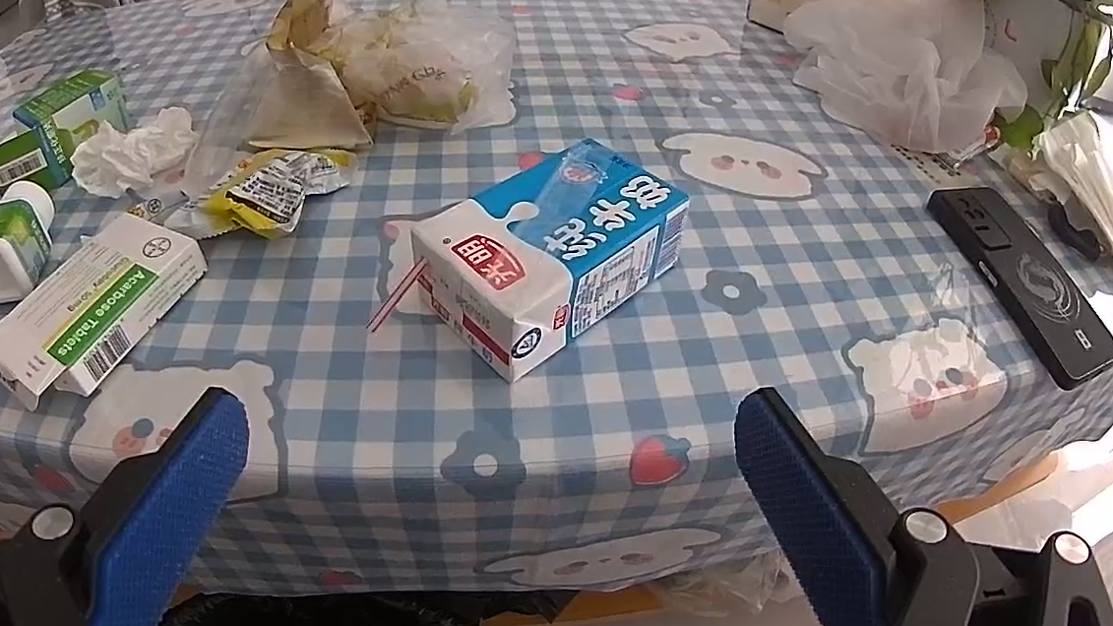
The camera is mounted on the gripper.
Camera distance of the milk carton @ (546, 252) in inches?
about 9.3 inches

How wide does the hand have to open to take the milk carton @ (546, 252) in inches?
about 2.9 inches

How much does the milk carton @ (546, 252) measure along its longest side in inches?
about 4.5 inches

